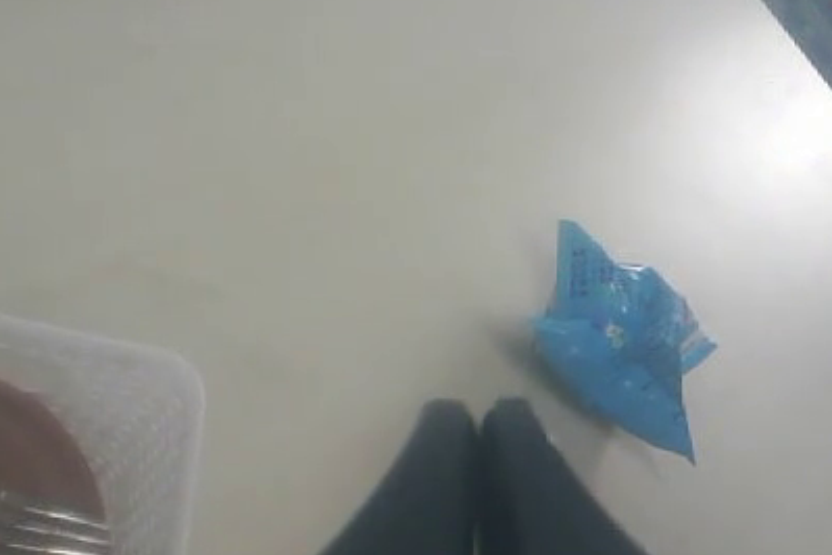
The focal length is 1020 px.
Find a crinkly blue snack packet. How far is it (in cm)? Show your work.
Pixel: (626, 334)
Edges: (587, 407), (663, 278)
Span in the image = √((663 - 587)² + (407 - 278)²) = 150 px
Actual span ≈ 8.7 cm
Distance from the camera = focal length × actual span / span in the image = 1020 × 8.7 / 150 = 59.2 cm
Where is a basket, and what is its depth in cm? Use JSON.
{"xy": [138, 455], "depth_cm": 39.2}
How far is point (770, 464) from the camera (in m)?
0.650
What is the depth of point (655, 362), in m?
0.551
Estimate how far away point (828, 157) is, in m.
0.894
